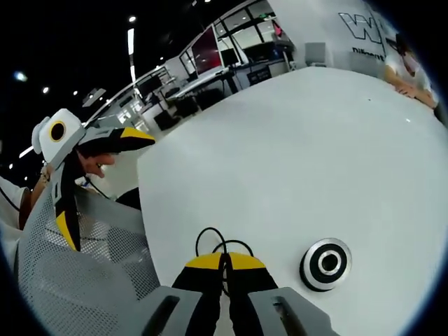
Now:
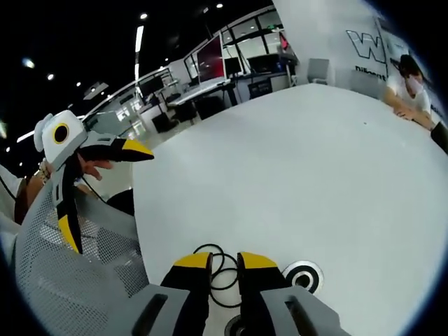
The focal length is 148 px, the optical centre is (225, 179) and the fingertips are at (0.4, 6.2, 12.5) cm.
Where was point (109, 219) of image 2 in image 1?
[114, 214]
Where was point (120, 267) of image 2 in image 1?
[128, 264]
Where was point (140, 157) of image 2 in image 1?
[140, 145]
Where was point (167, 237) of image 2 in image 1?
[175, 228]
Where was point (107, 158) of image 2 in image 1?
[107, 151]
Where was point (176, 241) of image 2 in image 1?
[185, 231]
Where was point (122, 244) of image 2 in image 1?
[129, 240]
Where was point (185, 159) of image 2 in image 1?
[189, 147]
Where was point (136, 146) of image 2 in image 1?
[135, 133]
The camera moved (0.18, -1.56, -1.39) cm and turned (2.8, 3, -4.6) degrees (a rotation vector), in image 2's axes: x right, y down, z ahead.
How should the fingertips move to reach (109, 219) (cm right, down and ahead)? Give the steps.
In image 1: (114, 214)
Lens distortion: too large to triangulate
Depth by eye ≈ 19.5 cm
Right of the camera ≈ -20.4 cm
Down from the camera ≈ 7.1 cm
From the fingertips = (right, down, depth) - fingertips = (-20.4, 7.1, 19.5) - (0.4, 6.2, 12.5) = (-20.8, 0.9, 7.0) cm
Would closing now pinch that exact spot? no
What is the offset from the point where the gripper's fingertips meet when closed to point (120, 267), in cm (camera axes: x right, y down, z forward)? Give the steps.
In image 1: (128, 264)
Lens distortion: too large to triangulate
Depth by eye ≈ 14.8 cm
Right of the camera ≈ -15.4 cm
Down from the camera ≈ 12.9 cm
From the fingertips = (right, down, depth) - fingertips = (-15.4, 12.9, 14.8) - (0.4, 6.2, 12.5) = (-15.8, 6.7, 2.3) cm
Would closing now pinch that exact spot? no
